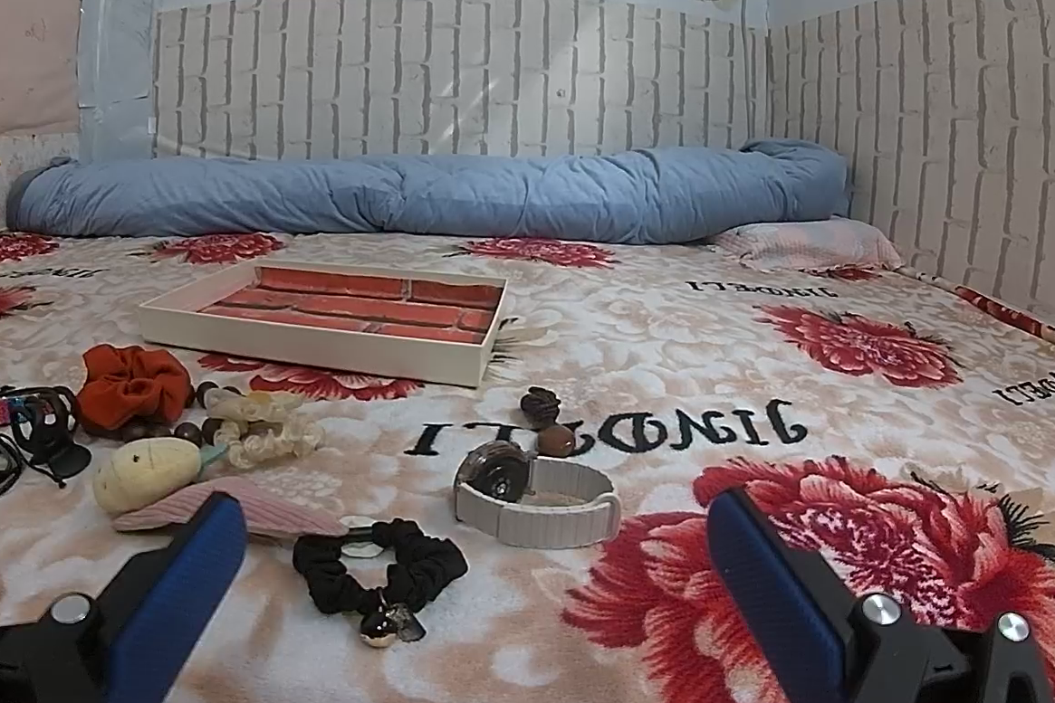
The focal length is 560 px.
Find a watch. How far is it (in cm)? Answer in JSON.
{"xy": [499, 475], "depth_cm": 27.4}
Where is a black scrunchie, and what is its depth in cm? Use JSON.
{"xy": [428, 565], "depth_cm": 20.9}
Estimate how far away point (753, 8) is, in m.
1.356
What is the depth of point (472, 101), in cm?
144.0
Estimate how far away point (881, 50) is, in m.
0.901
